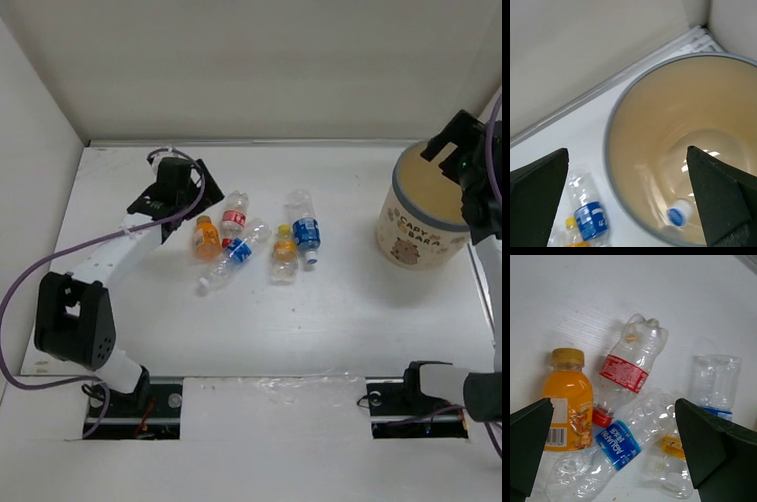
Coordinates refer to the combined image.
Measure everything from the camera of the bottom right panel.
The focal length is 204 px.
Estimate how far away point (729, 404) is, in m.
0.34
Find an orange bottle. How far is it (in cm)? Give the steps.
Position in the image: (567, 403)
Edge pixels: (566, 348), (569, 450)
Apparent size = sqrt((569 - 566)^2 + (450 - 348)^2) = 102 px
Actual size ≈ 11.4 cm
Distance from the camera = focal length * actual size / apparent size = 204 * 11.4 / 102 = 22.8 cm
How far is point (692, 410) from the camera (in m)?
0.12
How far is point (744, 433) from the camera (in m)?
0.08
